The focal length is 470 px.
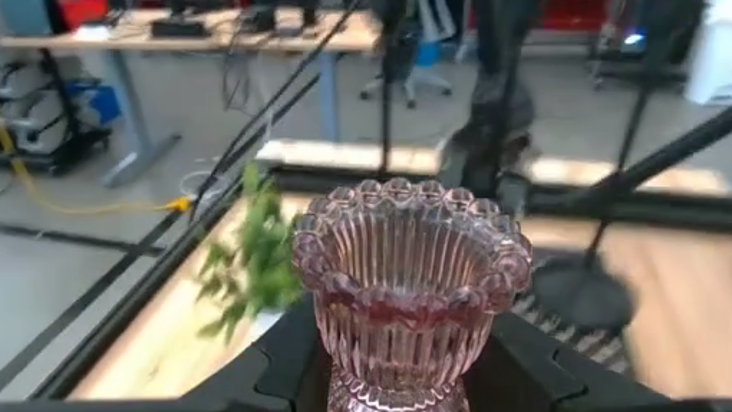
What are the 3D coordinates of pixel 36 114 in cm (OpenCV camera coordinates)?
(-182.3, -50.8, 252.1)

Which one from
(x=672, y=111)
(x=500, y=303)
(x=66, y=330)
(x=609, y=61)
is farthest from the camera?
(x=609, y=61)

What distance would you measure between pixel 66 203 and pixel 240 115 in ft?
4.47

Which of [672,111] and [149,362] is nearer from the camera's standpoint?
[149,362]

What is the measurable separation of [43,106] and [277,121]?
1.31 m

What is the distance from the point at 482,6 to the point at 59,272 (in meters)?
2.04

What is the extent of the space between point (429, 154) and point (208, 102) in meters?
3.21

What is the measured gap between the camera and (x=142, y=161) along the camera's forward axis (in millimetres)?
2759

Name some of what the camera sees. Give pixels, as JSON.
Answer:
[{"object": "pink glass candle stick holder", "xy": [406, 313]}]

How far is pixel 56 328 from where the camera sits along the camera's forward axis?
1636 mm

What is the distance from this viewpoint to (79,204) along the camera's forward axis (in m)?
2.38

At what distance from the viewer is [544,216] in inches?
25.60

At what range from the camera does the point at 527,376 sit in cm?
6.6

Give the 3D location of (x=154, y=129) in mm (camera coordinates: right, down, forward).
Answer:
(-1463, -524, 3184)

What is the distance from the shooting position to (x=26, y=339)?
1588mm

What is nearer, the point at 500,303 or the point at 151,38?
the point at 500,303

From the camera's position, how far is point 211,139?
119.27 inches

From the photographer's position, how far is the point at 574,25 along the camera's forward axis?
4.03m
